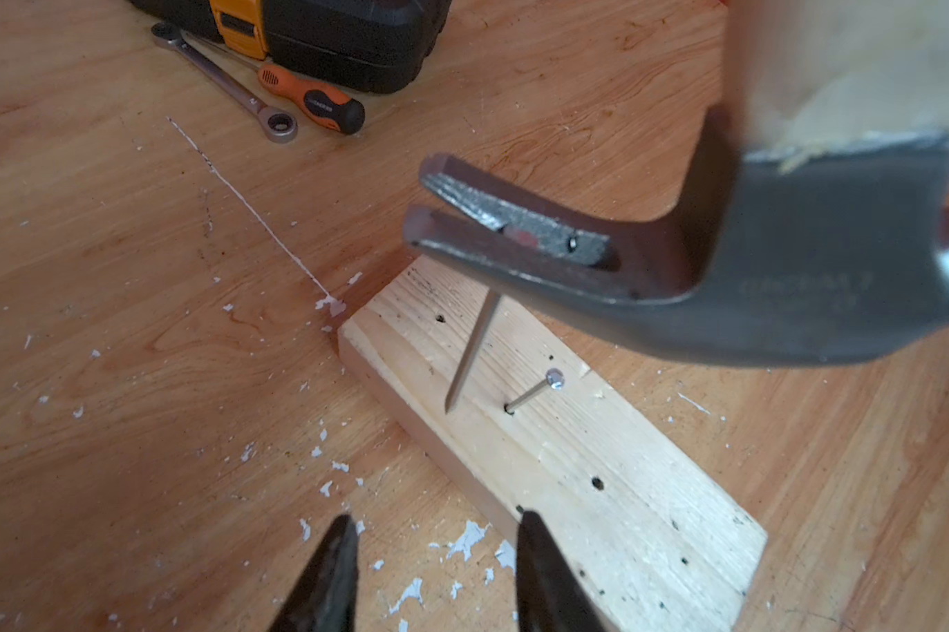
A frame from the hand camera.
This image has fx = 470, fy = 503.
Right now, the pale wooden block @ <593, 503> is 5.2 inches from the gripper tips.
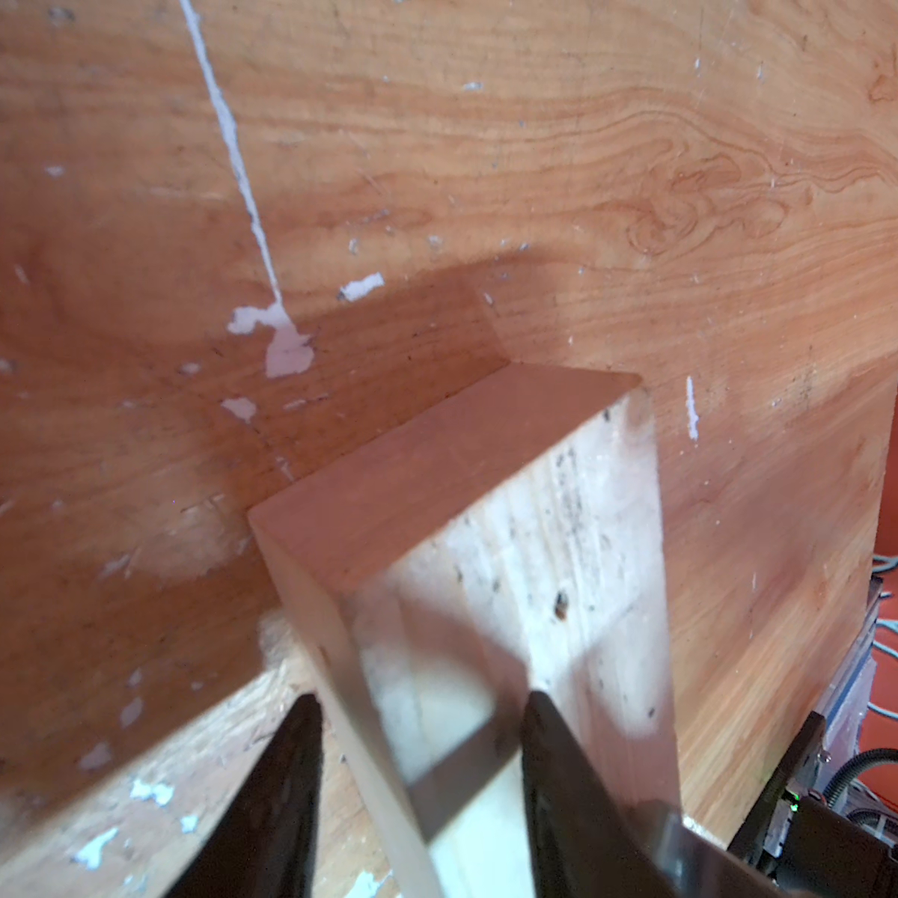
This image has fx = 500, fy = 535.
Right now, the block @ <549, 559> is 1.5 inches from the gripper tips.
